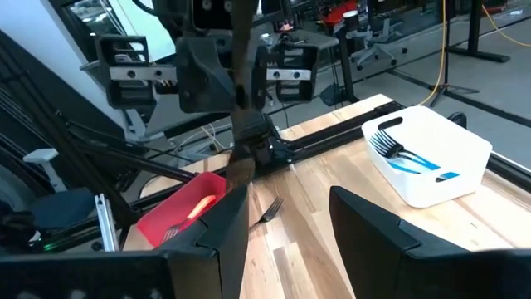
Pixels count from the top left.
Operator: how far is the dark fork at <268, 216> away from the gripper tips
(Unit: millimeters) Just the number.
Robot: 445
